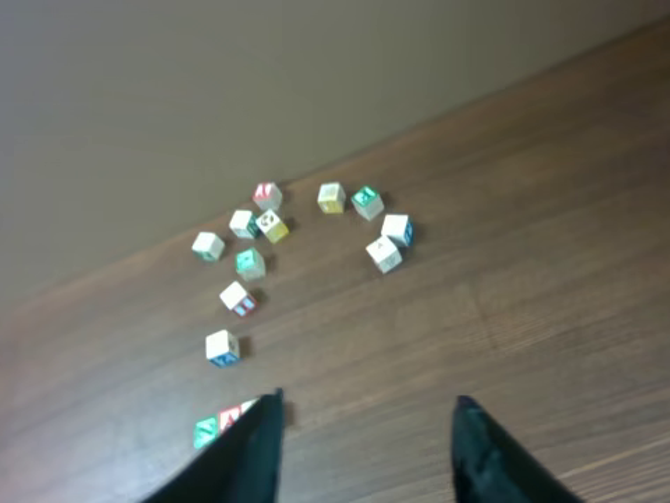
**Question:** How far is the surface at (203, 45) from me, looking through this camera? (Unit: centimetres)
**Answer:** 54.9

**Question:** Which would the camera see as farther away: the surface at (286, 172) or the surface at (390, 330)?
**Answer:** surface at (286, 172)

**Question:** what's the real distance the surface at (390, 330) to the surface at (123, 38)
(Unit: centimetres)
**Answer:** 45.0

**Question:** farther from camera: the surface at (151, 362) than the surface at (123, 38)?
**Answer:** Yes.

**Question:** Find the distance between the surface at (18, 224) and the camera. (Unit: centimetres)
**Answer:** 68.4

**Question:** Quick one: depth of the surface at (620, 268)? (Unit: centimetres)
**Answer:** 46.7

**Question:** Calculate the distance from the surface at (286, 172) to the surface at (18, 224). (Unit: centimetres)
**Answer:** 39.3

